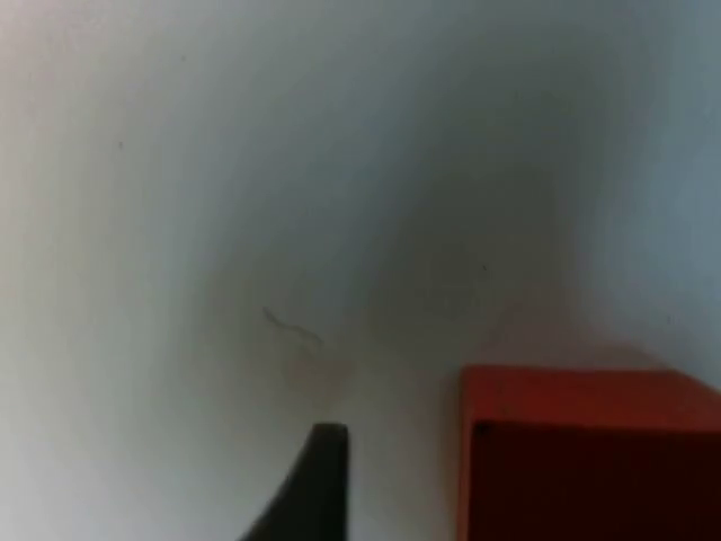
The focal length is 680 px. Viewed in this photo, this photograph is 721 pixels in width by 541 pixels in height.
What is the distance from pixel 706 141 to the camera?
5.87 inches

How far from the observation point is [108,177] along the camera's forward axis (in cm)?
16.4

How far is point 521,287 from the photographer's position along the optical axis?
0.155m

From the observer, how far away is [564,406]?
12.6 centimetres

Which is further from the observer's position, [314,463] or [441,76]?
[441,76]

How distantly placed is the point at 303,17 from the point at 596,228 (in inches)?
3.18

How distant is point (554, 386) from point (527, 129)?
2.22 inches

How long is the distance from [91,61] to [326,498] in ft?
0.403

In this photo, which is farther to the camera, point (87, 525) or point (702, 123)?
point (87, 525)

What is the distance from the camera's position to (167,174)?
162mm

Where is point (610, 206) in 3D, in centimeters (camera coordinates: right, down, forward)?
(5.5, -1.8, 15.2)

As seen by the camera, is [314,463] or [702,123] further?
[702,123]

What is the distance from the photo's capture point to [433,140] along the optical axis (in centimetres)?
15.5

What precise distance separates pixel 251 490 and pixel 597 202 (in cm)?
10.4

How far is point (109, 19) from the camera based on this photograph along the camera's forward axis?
0.161m

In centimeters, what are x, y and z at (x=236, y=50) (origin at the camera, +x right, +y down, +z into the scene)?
(-2.8, -5.5, 15.8)

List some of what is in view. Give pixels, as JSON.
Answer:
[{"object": "cube", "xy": [587, 450]}]

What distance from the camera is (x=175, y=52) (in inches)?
6.30
